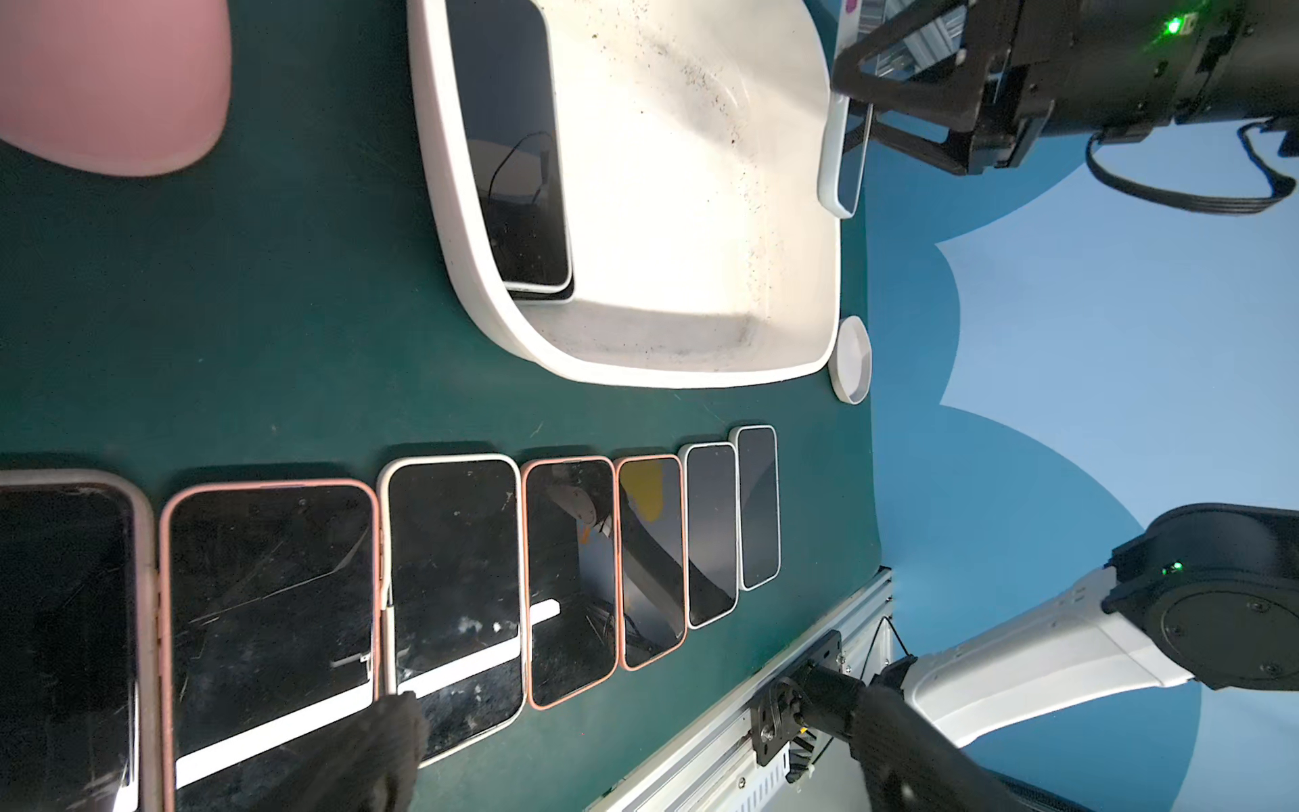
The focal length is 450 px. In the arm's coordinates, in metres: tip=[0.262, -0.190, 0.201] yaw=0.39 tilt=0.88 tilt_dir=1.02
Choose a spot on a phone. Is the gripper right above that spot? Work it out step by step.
Phone: at (448, 500)
Spot straight below the gripper: (388, 544)
Offset right in the image ≈ 0.030 m
Offset up in the image ≈ 0.017 m
Image right, in the arm's axes = (cos(yaw), sin(yaw)) = (cos(0.39), sin(0.39)) = (0.925, 0.380)
Image up, in the arm's axes = (-sin(yaw), cos(yaw)) = (-0.380, 0.925)
Move = offset right × image right + offset up × image up = 0.030 × (0.925, 0.380) + 0.017 × (-0.380, 0.925) = (0.021, 0.027) m
Goal = tip + move = (0.262, -0.190) + (0.021, 0.027) = (0.283, -0.163) m
Length of the move = √(0.021² + 0.027²) = 0.034 m
Lined up (within 0.02 m)? 0.034 ≥ 0.02, so no
